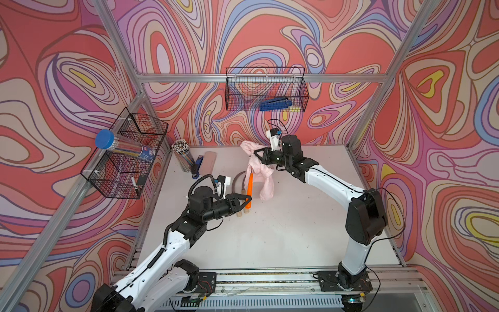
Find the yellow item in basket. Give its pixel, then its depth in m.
(292, 109), 0.857 m
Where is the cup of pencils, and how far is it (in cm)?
(181, 148), 96.6 cm
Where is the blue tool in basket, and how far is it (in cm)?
(280, 103), 92.7 cm
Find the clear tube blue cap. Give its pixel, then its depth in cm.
(105, 138), 63.5 cm
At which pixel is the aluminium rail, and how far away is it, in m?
(281, 290), 0.742 m
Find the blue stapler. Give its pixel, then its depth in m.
(199, 158), 1.116 m
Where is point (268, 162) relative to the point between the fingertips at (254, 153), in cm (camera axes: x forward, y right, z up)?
-7.9, 5.6, -4.2
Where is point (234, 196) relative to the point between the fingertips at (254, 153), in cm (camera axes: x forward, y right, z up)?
-17.7, -7.3, -16.5
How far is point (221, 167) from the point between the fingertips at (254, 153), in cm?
33.9
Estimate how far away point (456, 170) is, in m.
0.617
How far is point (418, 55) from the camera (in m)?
0.768
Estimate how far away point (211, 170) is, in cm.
109.5
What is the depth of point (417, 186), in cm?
76.0
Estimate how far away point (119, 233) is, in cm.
81.1
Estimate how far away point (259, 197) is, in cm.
88.7
